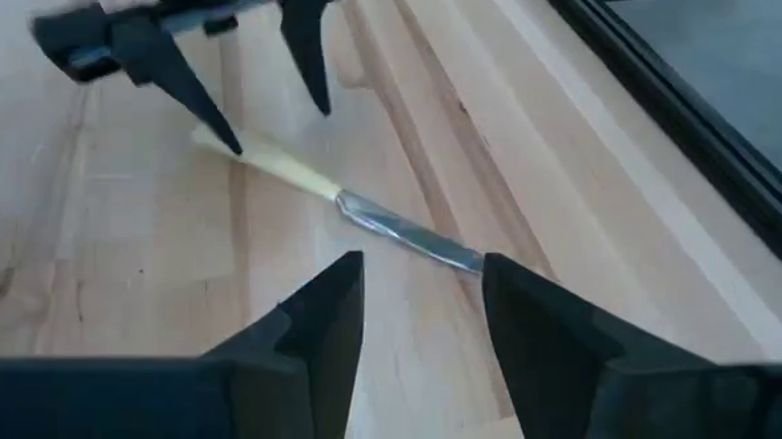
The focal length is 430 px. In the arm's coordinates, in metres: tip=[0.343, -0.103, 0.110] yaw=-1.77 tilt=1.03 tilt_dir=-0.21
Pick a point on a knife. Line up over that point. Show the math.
Knife: pixel (341, 200)
Where the gripper would land: (402, 392)
Offset right in the image ≈ -0.036 m
Offset up in the image ≈ 0.110 m
Image right, in the arm's axes = (cos(yaw), sin(yaw)) = (cos(-1.77), sin(-1.77)) = (-0.198, -0.980)
Image up, in the arm's axes = (-sin(yaw), cos(yaw)) = (0.980, -0.198)
Move = offset right × image right + offset up × image up = -0.036 × (-0.198, -0.980) + 0.110 × (0.980, -0.198) = (0.115, 0.013) m
Goal = tip + move = (0.343, -0.103) + (0.115, 0.013) = (0.458, -0.090) m
Distance to move = √(0.115² + 0.013²) = 0.116 m
Lined up already (within 0.02 m)? 0.116 ≥ 0.02, so no
